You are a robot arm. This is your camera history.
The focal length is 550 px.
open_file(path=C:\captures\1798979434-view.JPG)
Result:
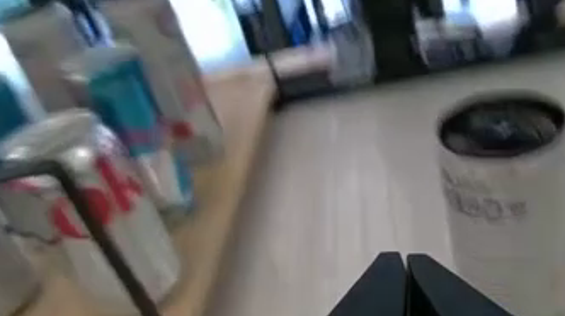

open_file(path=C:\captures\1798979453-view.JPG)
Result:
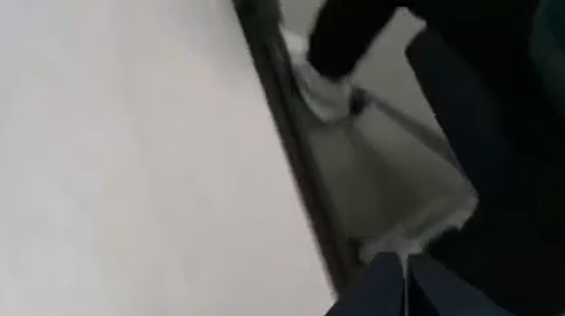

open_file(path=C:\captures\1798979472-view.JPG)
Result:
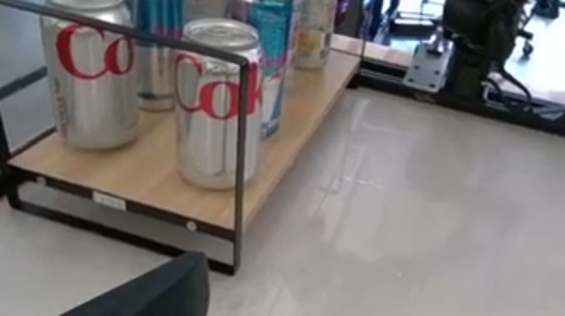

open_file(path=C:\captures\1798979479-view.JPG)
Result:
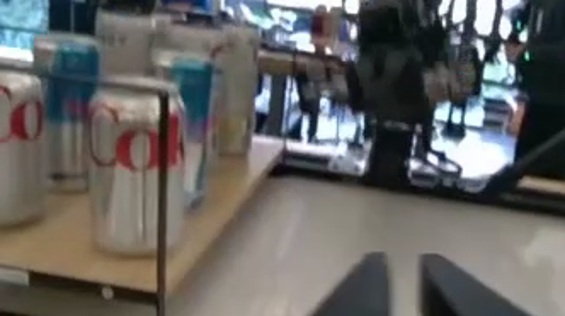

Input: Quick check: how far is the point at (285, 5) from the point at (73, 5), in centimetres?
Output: 147.6
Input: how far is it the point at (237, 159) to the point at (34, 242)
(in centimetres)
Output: 28.1
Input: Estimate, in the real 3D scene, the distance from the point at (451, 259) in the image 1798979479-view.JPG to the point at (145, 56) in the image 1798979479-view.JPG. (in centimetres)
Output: 37.8
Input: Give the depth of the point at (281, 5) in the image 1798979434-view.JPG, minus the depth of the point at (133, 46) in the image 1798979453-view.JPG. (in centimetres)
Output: 140.8
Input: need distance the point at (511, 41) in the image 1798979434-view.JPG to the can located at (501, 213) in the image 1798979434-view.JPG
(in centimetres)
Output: 46.3
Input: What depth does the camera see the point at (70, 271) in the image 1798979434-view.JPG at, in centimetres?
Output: 34.4
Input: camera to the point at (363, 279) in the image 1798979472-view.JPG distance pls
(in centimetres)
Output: 45.0
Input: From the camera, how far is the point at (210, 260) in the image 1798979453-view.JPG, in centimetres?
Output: 36.9
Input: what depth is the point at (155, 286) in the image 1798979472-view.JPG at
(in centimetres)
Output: 9.1
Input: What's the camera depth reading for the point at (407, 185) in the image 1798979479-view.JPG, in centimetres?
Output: 74.1
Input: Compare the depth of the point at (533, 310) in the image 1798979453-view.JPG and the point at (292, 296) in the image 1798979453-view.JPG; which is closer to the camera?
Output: point at (292, 296) in the image 1798979453-view.JPG
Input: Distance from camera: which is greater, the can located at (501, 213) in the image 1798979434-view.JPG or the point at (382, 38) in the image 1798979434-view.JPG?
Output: point at (382, 38) in the image 1798979434-view.JPG
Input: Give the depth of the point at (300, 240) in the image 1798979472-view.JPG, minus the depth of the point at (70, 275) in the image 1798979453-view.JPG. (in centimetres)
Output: 13.9
